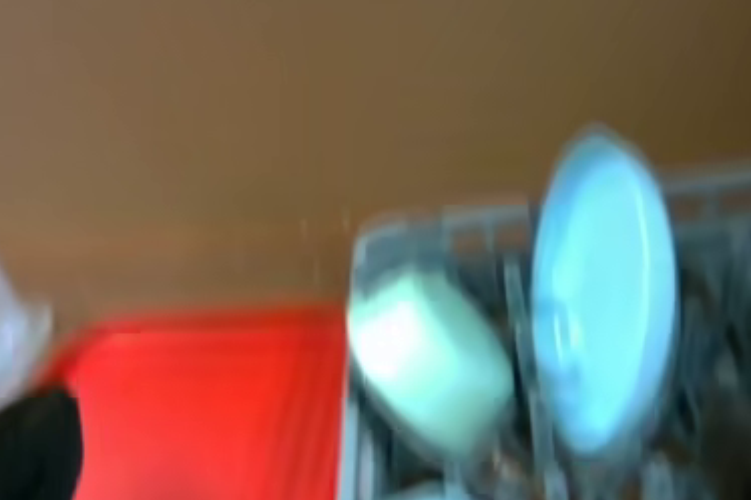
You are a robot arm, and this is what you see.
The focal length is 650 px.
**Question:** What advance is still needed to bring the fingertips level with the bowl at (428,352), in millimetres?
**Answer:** Approximately 227mm

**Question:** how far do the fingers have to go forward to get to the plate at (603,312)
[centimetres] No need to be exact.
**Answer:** Approximately 27cm

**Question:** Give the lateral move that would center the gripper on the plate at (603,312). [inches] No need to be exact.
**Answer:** Right 5in

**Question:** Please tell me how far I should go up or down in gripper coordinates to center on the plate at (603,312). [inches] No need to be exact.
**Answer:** Down 7in

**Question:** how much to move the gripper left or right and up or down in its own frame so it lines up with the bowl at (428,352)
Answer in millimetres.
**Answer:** Right 20mm; down 175mm

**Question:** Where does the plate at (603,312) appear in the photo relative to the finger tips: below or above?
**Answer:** Above

